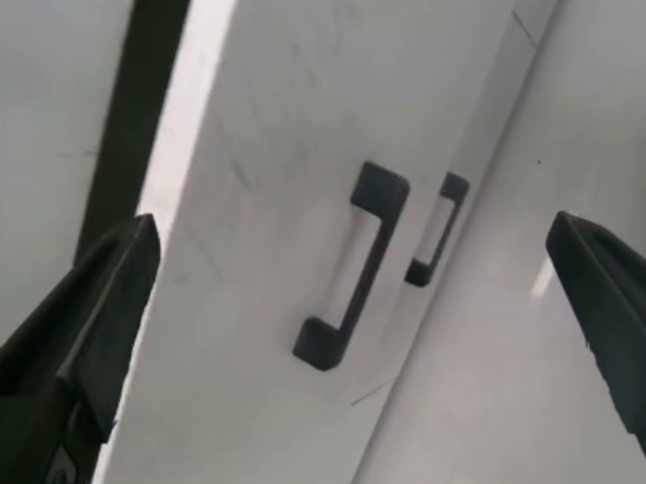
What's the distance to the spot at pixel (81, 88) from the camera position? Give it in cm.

Roughly 13.3 cm

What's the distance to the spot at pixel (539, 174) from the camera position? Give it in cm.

Roughly 55.9 cm

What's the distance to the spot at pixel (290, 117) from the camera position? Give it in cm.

Roughly 19.2 cm

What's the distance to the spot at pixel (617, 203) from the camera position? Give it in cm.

Roughly 52.2 cm

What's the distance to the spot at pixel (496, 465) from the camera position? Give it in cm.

Roughly 57.4 cm

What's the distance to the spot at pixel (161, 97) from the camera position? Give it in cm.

Roughly 15.1 cm

